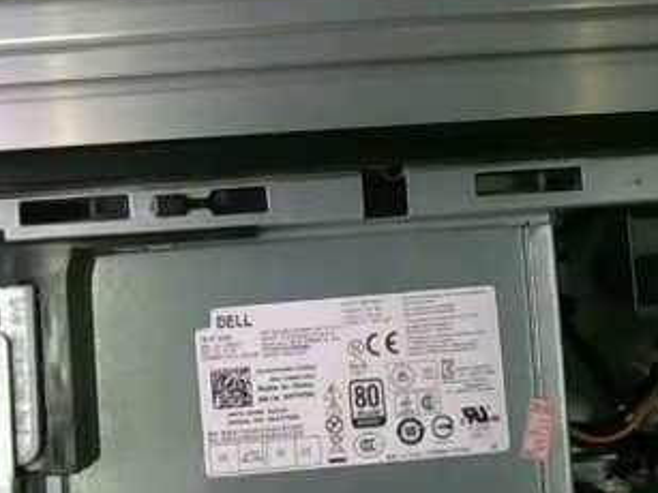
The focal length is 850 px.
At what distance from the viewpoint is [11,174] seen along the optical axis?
0.20 metres

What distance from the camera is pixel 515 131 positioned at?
0.21 meters

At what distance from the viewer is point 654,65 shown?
0.40 meters

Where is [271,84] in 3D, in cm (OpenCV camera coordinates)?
(-2.6, -7.2, 38.4)

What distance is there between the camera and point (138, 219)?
206 mm

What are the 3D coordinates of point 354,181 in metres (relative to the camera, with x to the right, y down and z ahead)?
(0.006, -0.016, 0.210)

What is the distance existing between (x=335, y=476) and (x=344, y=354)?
3.1 cm

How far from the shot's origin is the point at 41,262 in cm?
20.3

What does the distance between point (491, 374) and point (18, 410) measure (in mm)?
117

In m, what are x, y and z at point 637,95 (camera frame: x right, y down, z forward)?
(0.140, -0.068, 0.395)

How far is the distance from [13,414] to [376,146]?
0.355 ft

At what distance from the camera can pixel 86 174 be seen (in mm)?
205

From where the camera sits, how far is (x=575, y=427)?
340mm

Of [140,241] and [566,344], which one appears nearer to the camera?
[140,241]

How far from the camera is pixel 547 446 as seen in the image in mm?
216

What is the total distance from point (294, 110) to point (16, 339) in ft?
0.69

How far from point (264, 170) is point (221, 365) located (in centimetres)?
5.0

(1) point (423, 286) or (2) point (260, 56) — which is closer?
(1) point (423, 286)

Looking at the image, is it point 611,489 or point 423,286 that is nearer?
point 423,286

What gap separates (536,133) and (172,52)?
216 millimetres

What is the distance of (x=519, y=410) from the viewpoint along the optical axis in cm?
21.7

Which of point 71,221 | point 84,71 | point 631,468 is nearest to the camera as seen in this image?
point 71,221

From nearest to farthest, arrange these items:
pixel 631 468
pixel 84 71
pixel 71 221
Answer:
pixel 71 221 → pixel 631 468 → pixel 84 71
